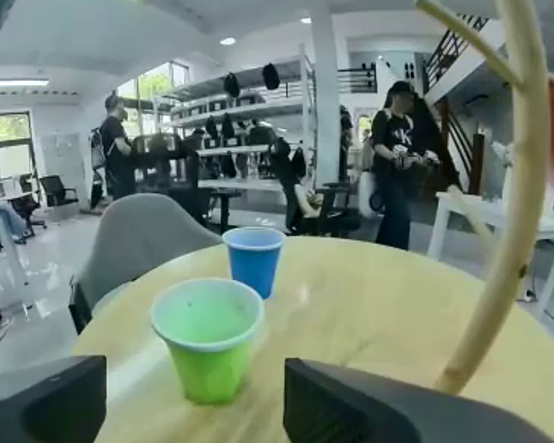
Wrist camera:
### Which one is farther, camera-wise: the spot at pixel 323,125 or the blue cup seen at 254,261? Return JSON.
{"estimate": "spot at pixel 323,125"}

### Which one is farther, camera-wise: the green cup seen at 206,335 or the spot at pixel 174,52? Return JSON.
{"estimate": "spot at pixel 174,52"}

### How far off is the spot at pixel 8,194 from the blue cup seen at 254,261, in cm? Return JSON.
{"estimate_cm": 422.9}

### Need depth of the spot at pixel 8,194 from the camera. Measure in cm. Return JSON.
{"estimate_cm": 191.0}

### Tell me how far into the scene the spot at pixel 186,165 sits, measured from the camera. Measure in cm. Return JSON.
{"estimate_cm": 136.3}

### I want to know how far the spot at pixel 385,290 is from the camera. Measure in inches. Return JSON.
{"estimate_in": 13.1}

